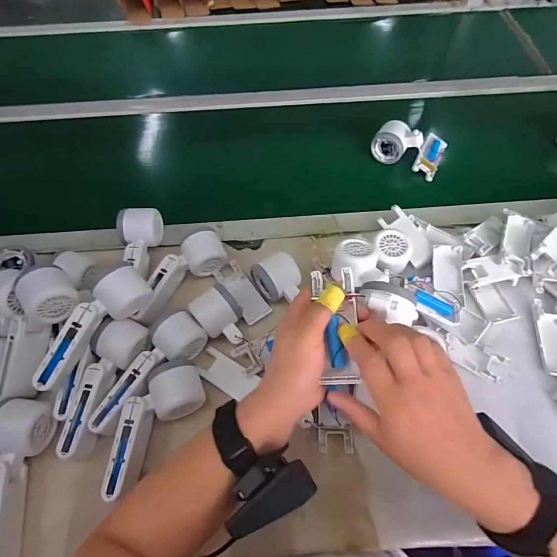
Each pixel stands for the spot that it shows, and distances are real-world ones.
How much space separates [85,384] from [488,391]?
0.49 metres

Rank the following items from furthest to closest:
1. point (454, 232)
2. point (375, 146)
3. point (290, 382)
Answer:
point (375, 146) > point (454, 232) > point (290, 382)

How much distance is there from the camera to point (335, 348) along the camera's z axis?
0.32 meters

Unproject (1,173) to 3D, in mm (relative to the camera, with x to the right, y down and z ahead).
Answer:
(-616, -233, 791)

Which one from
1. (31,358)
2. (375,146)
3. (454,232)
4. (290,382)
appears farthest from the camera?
(375,146)

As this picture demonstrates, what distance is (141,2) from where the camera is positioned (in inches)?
34.54

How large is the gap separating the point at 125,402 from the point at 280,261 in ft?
0.85

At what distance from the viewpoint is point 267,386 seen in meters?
0.30

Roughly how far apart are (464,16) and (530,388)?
929 millimetres

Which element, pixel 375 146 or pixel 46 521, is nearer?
pixel 46 521

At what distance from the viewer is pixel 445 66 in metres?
0.98

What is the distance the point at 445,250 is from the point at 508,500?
33.0 centimetres

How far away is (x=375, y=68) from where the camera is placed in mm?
1061

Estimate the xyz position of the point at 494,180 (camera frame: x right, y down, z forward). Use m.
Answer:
(0.460, -0.208, 0.758)

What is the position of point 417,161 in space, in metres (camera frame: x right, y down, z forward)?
(0.243, -0.204, 0.621)

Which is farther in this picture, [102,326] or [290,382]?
[102,326]

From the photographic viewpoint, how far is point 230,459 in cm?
28.8

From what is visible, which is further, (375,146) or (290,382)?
(375,146)

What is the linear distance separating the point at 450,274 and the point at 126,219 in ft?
1.53

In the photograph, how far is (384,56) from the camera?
103.7 cm

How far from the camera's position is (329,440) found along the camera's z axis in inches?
16.31

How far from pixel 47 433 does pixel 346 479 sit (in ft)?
1.15

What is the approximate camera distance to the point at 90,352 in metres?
0.44
